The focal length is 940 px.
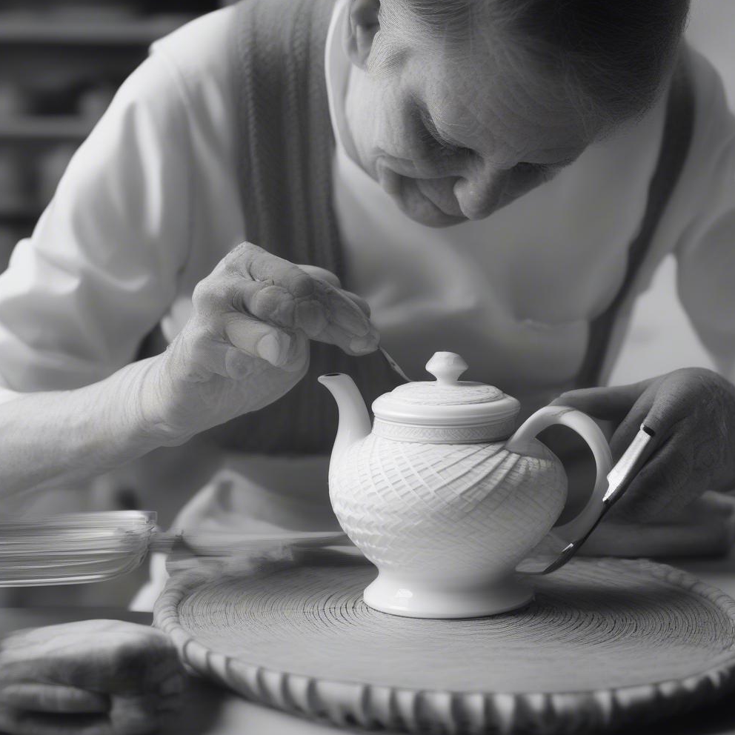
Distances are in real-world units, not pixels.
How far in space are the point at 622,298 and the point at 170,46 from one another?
687mm

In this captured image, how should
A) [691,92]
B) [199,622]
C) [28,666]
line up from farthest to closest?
1. [691,92]
2. [199,622]
3. [28,666]

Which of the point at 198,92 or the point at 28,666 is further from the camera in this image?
the point at 198,92

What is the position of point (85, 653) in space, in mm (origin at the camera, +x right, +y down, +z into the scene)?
(-183, 186, 611)

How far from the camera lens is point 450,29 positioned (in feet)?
2.39

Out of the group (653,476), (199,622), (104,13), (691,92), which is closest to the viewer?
(199,622)

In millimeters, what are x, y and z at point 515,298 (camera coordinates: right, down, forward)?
(193, -90, 1229)

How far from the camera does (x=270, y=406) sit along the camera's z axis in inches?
48.0

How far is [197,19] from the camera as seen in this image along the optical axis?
1151 millimetres

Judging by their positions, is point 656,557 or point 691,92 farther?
point 691,92

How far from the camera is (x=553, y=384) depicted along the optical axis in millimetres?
1287

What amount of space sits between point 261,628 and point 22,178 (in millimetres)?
1778

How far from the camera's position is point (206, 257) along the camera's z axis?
119 centimetres

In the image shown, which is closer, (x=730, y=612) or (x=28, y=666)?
(x=28, y=666)

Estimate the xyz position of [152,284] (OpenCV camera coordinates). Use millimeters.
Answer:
(-261, -101, 1143)

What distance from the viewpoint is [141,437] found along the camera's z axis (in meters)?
0.96

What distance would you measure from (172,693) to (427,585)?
241 mm

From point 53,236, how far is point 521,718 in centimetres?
76

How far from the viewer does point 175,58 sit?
1.12 m

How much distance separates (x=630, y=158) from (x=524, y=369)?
0.31 metres

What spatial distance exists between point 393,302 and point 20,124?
4.34 feet

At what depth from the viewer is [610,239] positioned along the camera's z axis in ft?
4.12

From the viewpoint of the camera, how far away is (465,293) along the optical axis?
1.19m
